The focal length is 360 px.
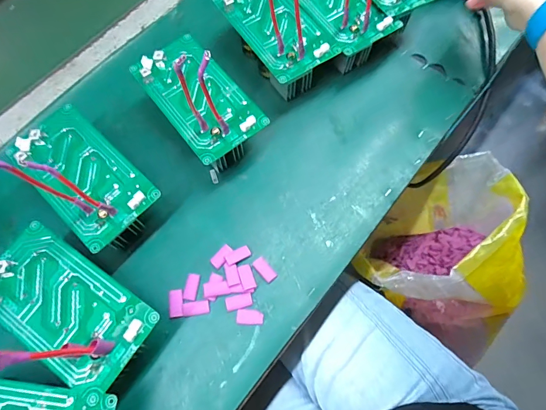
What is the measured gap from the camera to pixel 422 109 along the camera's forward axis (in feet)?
1.391

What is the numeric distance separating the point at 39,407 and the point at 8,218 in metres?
0.215

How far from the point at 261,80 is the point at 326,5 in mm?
111

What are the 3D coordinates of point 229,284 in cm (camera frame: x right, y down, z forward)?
(-4.2, 7.6, 34.3)

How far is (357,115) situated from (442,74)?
11.8 cm

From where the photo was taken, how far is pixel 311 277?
35.1 cm

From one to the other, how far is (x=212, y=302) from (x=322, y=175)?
0.579 feet

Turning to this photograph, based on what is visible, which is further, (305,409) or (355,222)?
(305,409)

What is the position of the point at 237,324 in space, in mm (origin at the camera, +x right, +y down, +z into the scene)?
(-34, 112, 334)

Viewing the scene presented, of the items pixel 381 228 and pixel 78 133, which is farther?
pixel 381 228

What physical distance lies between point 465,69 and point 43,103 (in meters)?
0.522

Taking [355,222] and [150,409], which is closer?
[150,409]

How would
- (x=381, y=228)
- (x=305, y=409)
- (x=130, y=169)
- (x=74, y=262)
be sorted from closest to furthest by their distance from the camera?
(x=74, y=262) < (x=130, y=169) < (x=305, y=409) < (x=381, y=228)

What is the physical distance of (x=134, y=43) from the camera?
0.459 meters

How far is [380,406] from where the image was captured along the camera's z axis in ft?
1.434

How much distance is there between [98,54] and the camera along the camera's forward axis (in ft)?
1.534

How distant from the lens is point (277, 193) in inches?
15.27

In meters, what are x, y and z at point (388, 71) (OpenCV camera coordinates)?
(0.143, -0.166, 0.446)

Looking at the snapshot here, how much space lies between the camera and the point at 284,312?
0.337 m

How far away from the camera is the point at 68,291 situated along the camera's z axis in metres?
0.299

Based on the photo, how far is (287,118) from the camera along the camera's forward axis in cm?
41.8

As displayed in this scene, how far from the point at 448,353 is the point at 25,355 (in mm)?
481

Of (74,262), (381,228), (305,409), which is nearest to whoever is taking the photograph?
(74,262)
